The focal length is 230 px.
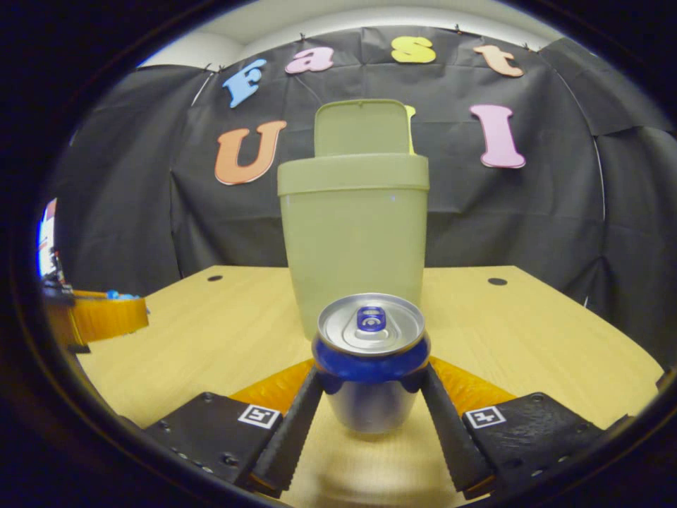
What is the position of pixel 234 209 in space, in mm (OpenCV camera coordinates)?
(-412, -197, 800)

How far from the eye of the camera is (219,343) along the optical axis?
0.328m

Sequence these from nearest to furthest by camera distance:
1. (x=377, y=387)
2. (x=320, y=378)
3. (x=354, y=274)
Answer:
1. (x=377, y=387)
2. (x=320, y=378)
3. (x=354, y=274)

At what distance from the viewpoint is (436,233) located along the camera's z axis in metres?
0.675

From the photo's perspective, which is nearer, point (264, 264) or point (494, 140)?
point (494, 140)

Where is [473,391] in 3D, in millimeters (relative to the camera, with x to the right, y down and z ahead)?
(60, 74, 73)

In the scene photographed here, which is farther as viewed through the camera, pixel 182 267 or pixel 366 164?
pixel 182 267

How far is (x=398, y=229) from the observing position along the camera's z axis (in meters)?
0.261

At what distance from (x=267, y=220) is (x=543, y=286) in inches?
35.76

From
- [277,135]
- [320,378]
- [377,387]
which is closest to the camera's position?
[377,387]

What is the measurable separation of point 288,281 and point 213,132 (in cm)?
84.9

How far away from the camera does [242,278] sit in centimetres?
69.5

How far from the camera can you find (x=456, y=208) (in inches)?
25.05

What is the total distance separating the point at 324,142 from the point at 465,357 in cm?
49.8

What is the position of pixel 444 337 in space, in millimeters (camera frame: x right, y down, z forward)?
(165, 153, 308)

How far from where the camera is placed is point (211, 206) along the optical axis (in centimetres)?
80.8

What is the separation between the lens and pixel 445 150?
609 mm

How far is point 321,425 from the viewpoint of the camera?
0.173 meters

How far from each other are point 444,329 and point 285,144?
835 millimetres

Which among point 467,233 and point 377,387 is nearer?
point 377,387

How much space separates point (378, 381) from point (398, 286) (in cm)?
21.1

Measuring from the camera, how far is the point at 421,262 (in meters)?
0.282

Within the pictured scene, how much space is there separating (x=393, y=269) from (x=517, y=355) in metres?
0.242
